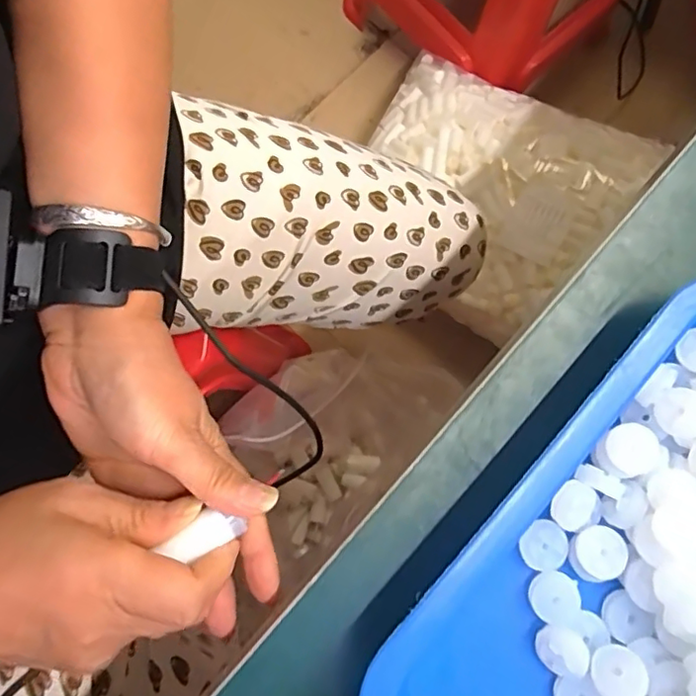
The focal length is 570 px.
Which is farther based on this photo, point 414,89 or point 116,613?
point 414,89

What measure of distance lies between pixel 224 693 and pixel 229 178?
12.96 inches

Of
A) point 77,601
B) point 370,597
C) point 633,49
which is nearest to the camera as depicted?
point 77,601

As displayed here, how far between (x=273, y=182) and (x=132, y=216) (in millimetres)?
196

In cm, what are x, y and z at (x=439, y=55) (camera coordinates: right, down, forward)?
(15.8, -51.5, 94.6)

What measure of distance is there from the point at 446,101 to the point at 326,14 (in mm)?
410

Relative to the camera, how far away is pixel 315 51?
1.073 meters

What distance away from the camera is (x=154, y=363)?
10.42 inches

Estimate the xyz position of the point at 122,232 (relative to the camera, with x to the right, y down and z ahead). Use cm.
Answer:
(-10.7, -5.6, 26.4)

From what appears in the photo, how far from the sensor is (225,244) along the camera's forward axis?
44.9 centimetres

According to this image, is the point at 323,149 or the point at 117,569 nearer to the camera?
the point at 117,569

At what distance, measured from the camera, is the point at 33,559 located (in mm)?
237

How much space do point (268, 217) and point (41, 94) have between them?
0.211 m

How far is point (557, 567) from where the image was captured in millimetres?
269

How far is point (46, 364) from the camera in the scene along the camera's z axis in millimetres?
272

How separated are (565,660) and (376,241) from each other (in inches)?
12.97

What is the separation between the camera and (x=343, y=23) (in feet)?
3.549

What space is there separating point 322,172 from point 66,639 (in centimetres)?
35.8

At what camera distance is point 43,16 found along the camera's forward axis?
248 millimetres

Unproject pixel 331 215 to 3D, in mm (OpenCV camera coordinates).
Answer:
(-14, -115, 468)

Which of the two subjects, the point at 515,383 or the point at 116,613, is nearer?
the point at 116,613

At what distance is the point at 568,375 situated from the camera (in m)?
0.282

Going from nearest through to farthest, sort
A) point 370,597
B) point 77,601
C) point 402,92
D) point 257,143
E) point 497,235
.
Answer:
point 77,601 → point 370,597 → point 257,143 → point 497,235 → point 402,92
